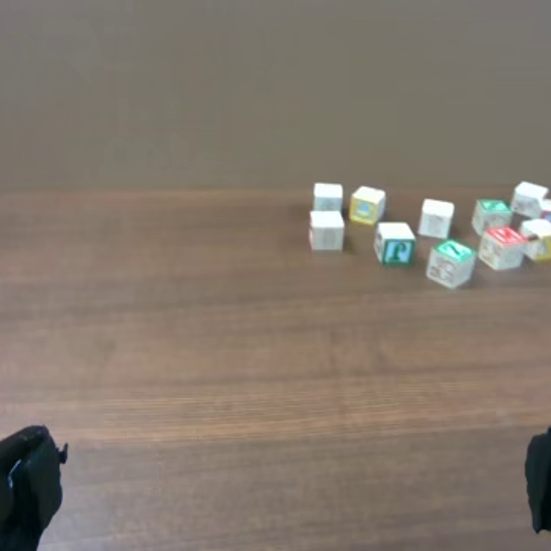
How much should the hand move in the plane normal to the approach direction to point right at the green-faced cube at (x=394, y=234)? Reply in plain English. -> The alignment correction needed for the green-faced cube at (x=394, y=234) in the tool frame is 8.7 cm to the right and 9.8 cm down.
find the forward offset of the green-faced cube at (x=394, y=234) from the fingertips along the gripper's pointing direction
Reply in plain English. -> 36.8 cm more.
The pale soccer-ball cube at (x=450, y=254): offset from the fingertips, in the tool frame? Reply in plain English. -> In the end effector's own frame, reaching the pale soccer-ball cube at (x=450, y=254) takes a move of 13.2 cm to the right, 10.3 cm down and 33.1 cm forward.
